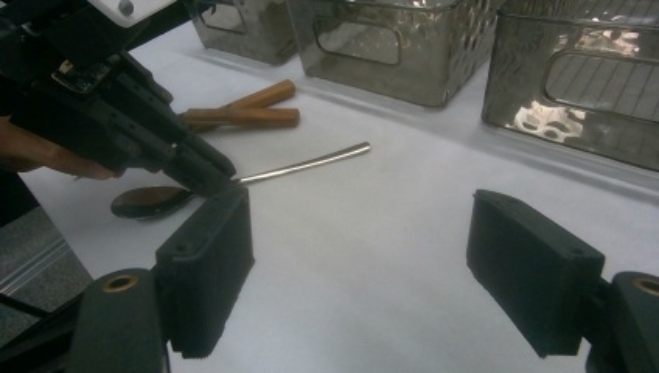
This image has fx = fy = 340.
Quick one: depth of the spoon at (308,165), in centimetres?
approx. 24.4 centimetres

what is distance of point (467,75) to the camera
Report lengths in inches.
approx. 10.7 inches

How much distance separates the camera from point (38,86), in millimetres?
approx. 152 millimetres

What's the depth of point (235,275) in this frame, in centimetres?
approx. 8.6 centimetres

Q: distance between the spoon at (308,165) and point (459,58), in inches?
approx. 5.3 inches

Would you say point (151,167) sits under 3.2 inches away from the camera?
no

